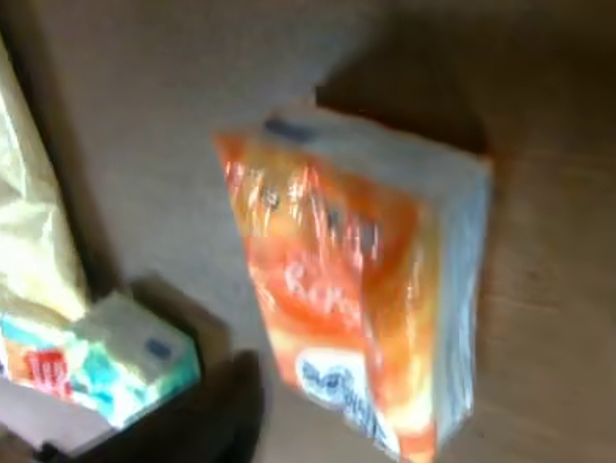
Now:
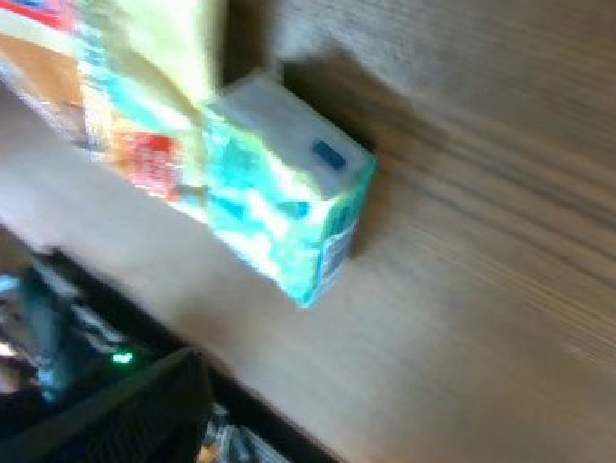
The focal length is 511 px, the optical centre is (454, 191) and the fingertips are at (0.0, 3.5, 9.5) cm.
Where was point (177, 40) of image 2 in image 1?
[43, 282]
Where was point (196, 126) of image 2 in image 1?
[69, 341]
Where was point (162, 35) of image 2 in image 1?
[31, 281]
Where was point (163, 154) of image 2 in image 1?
[58, 366]
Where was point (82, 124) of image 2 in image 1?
out of view
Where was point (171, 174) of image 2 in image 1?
[65, 380]
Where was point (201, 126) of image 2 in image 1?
[70, 341]
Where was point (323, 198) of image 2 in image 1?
[147, 383]
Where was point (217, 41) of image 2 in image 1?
[76, 279]
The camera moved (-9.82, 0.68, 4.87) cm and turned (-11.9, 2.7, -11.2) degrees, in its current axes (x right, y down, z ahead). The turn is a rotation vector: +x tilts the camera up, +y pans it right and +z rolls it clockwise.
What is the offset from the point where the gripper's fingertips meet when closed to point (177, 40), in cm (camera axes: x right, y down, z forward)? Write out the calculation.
In image 1: (43, 282)
Lens distortion: small
Corrected for the turn = (43, 282) rotated by (11.9, -2.7, 11.2) degrees = (2, 90)
Parallax in x = 2 − 177 = -175 px
Pixels from centre = 2 − 454 = -452 px
Depth = (focal length × move right − pixels from centre × move ahead) / parallax = (511 × (-9.82) − (-452) × 4.87) / (-175) = (-5018.02 − (-2201.24)) / (-175) = -2816.78 / (-175) = 16.1 cm
Right of the camera = (x − centre x) × depth / focal length = (177 − 454) × 16.1 / 511 = -8.7 cm
Down from the camera = (y − centre y) × depth / focal length = (40 − 191) × 16.1 / 511 = -4.8 cm
From the fingertips = (right, down, depth) − fingertips = (-8.7, -4.8, 16.1) − (0.0, 3.5, 9.5) = (-8.7, -8.3, 6.6) cm
Between the fingers? no
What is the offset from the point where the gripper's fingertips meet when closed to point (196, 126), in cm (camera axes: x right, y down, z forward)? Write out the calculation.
In image 1: (69, 341)
Lens distortion: small
Corrected for the turn = (69, 341) rotated by (11.9, -2.7, 11.2) degrees = (28, 155)
Parallax in x = 28 − 196 = -168 px
Pixels from centre = 28 − 454 = -426 px
Depth = (focal length × move right − pixels from centre × move ahead) / parallax = (511 × (-9.82) − (-426) × 4.87) / (-168) = (-5018.02 − (-2074.62)) / (-168) = -2943.4 / (-168) = 17.5 cm
Right of the camera = (x − centre x) × depth / focal length = (196 − 454) × 17.5 / 511 = -8.8 cm
Down from the camera = (y − centre y) × depth / focal length = (126 − 191) × 17.5 / 511 = -2.2 cm
From the fingertips = (right, down, depth) − fingertips = (-8.8, -2.2, 17.5) − (0.0, 3.5, 9.5) = (-8.8, -5.7, 8.0) cm
Between the fingers? no
